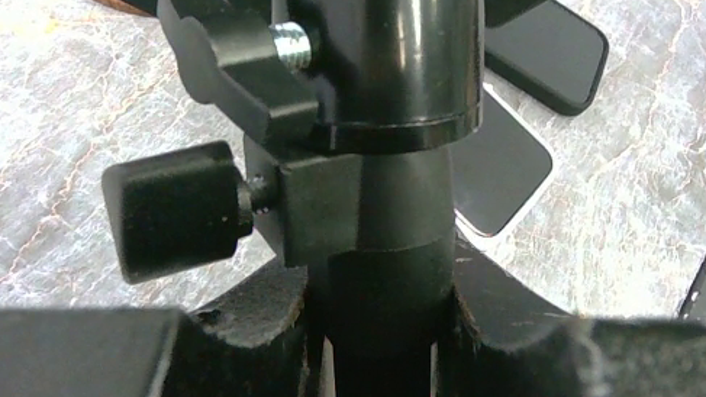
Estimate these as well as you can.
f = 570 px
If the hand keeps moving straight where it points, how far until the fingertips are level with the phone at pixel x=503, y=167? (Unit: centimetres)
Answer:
8.5cm.
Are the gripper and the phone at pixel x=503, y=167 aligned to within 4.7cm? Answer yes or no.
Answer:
No.
